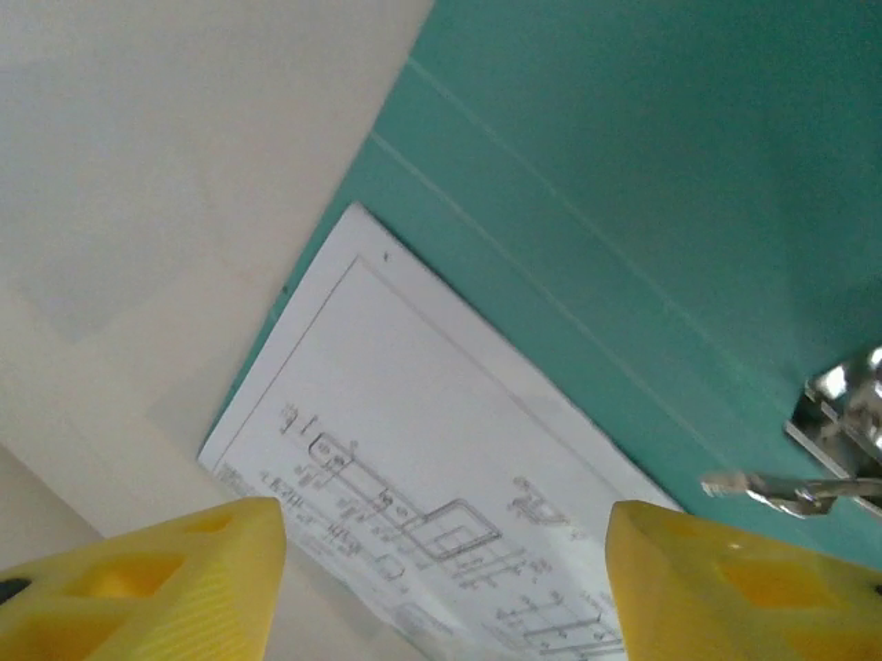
how far is the sheet located at column 414, row 468 off the gripper centerline, left or right? Round it. Write numbers in words.
Answer: one centimetre to the left
Going 3.9 centimetres along the direction the fingers point: short of the sheet located at column 414, row 468 still?
Answer: yes
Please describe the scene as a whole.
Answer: A white sheet printed with line diagrams lies partly over a green surface marked with pale lines, beside a pale beige area. A shiny metal object is partly visible at the right edge. Two yellow gripper fingers extend into view from the bottom corners.
Compute the left/right, up/down and forward/back components of the move to the teal cover located at column 620, row 179, in the hand frame. Round it. Write numbers in words.
Answer: three centimetres to the right / five centimetres up / four centimetres forward
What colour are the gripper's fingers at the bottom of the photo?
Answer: Yellow.
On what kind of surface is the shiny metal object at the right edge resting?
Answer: The shiny metal object is resting on a flat green surface with pale lines.
How far to go forward till I'm level with the spot located at column 827, row 441? Round it. Write numbers in words.
Answer: three centimetres
